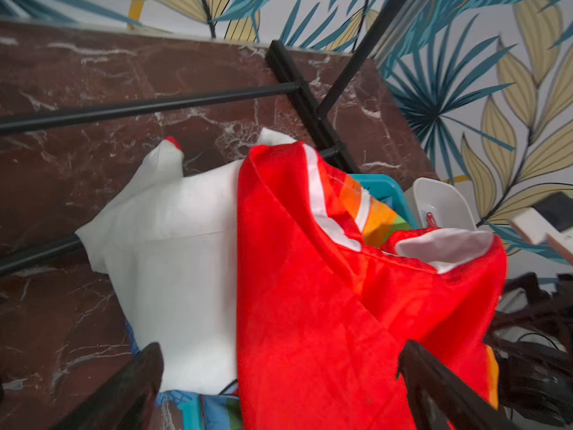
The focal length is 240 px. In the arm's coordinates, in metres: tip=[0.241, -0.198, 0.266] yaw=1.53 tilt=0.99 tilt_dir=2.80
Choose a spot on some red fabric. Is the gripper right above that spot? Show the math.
Red fabric: pixel (333, 306)
Spot straight below the gripper: (226, 346)
Offset right in the image ~ 0.072 m
Offset up in the image ~ 0.025 m
Image right, in the arm's axes = (cos(yaw), sin(yaw)) = (cos(1.53), sin(1.53)) = (0.041, 0.999)
Image up, in the arm's axes = (-sin(yaw), cos(yaw)) = (-0.999, 0.041)
Move = offset right * image right + offset up * image up = 0.072 * (0.041, 0.999) + 0.025 * (-0.999, 0.041) = (-0.022, 0.073) m
New position = tip + move = (0.241, -0.198) + (-0.022, 0.073) = (0.219, -0.125) m
Length of the move = sqrt((-0.022)**2 + 0.073**2) = 0.076 m
Lined up (within 0.02 m)? 0.076 >= 0.02, so no
